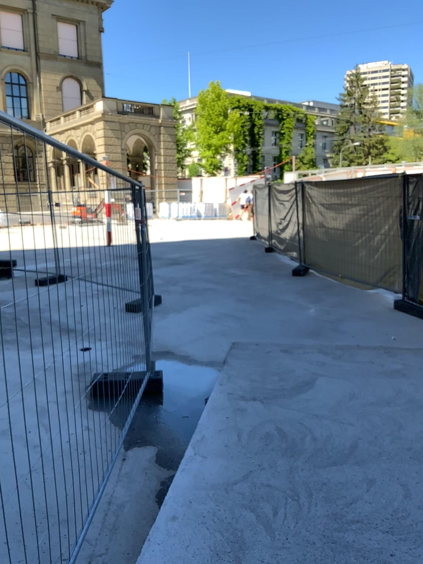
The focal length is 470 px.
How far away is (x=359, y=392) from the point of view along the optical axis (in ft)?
13.4

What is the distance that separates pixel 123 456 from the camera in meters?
3.38

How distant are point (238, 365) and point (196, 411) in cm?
95

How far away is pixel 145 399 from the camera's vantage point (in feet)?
14.2

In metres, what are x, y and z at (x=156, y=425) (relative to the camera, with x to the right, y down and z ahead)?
(-0.45, 1.17, 3.84)

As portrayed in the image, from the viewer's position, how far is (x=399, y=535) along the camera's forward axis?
2254mm

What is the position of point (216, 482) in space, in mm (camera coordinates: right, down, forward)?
(20, 1152, 2705)

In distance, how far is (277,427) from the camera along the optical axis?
11.2 feet

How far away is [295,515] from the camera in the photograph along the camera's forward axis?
2395 millimetres

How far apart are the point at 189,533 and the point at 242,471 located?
626mm

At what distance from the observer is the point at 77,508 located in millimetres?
2717

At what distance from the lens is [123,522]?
2.66 metres

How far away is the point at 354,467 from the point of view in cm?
285

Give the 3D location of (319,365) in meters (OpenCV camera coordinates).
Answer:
(1.08, 0.86, 4.77)
